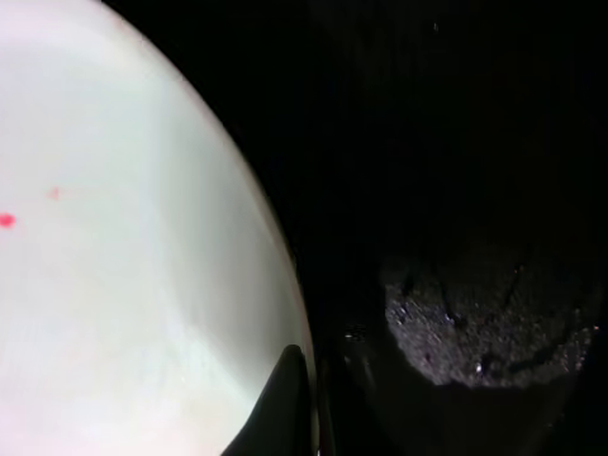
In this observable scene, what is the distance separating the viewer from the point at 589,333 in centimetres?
11.7

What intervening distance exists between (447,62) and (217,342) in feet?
0.337

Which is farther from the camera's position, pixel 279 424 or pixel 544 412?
pixel 544 412

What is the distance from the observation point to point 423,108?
11.3 centimetres

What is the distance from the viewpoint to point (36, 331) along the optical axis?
13.9 cm

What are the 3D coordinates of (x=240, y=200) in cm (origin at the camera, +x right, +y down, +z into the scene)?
(-1.8, -0.8, 11.4)

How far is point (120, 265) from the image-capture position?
127 millimetres

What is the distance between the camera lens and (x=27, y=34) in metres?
0.117

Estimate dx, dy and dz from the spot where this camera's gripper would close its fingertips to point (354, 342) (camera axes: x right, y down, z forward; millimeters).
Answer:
(16, 0, 30)

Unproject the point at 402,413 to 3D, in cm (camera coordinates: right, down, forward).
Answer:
(3.0, 5.7, 12.6)

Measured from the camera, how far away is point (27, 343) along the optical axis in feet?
0.461

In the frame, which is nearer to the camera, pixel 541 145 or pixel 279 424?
pixel 279 424

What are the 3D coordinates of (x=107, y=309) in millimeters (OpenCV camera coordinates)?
(-64, 26, 132)

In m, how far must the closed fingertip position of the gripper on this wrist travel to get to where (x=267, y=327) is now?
0.023

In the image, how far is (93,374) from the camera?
137 mm

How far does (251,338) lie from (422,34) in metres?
0.097

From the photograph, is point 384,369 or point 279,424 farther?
point 384,369

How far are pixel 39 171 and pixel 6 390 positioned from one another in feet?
0.266

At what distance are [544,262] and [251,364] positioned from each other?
0.088 metres

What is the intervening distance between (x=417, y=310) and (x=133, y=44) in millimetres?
111

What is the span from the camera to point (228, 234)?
0.381 feet

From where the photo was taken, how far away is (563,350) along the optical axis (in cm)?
11.8

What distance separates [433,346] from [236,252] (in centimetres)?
6.4

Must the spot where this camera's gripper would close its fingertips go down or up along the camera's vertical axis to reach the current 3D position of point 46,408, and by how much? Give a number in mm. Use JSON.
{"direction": "down", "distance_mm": 29}

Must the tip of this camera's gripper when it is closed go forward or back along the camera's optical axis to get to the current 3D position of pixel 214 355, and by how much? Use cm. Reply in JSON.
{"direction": "forward", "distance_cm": 2.8}
